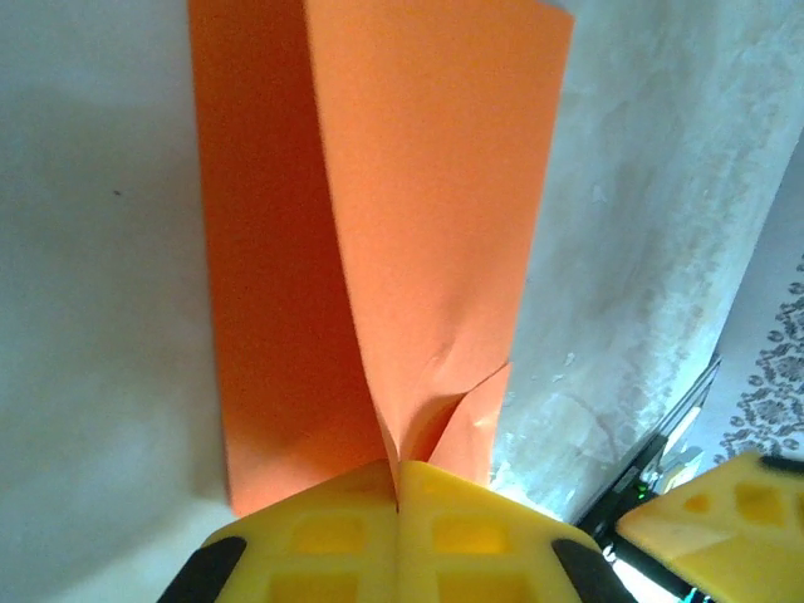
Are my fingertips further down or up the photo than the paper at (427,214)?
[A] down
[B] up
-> [A]
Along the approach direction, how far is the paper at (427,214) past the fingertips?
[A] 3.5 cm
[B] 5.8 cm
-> [A]
